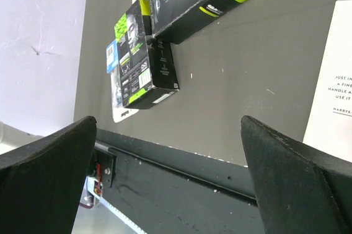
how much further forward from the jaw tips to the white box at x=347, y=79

Still 4.9 centimeters.

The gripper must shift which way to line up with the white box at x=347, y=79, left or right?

I'm going with right.

